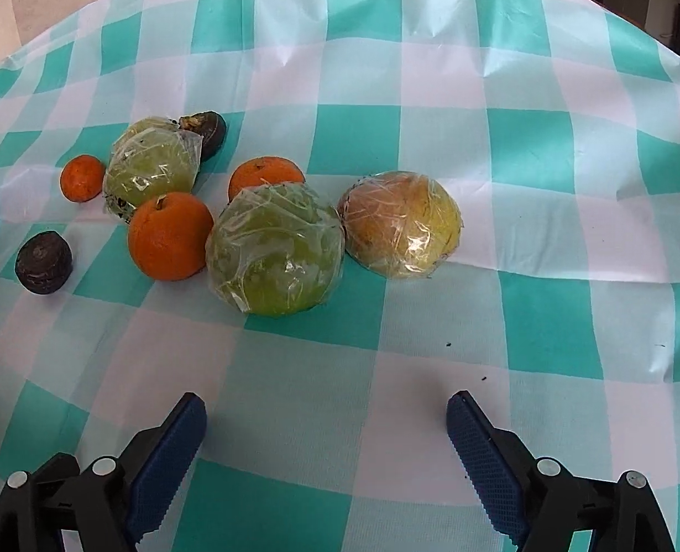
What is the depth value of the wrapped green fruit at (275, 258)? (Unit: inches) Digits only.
4.7
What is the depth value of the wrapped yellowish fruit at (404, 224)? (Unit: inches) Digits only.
5.8
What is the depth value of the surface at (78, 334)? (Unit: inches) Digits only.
5.3
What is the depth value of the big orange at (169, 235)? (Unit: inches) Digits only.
5.4
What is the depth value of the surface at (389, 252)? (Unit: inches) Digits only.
5.9
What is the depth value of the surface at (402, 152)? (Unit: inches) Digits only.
7.9
